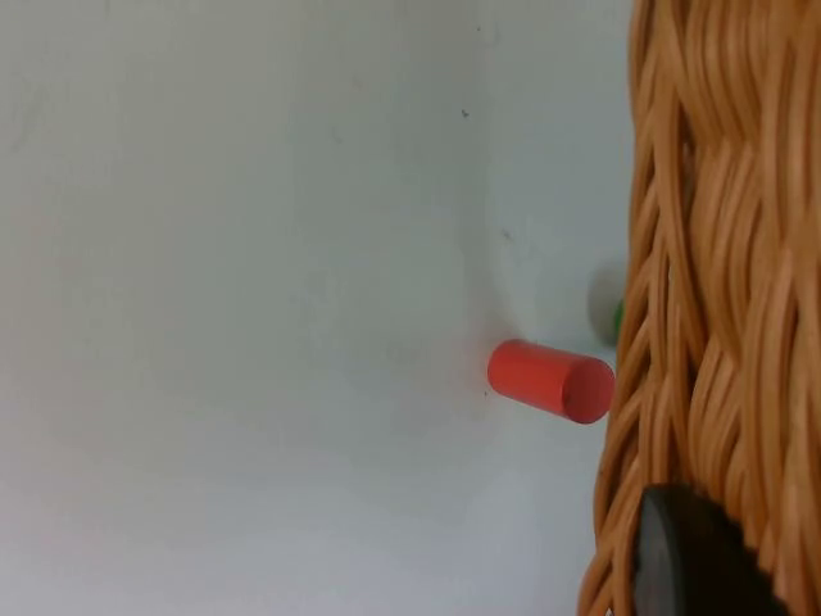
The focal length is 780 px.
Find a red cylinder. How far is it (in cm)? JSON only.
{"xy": [552, 380], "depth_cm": 34.6}
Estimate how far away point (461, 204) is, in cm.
37.8
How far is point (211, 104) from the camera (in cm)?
32.3
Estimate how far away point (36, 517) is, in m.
0.31
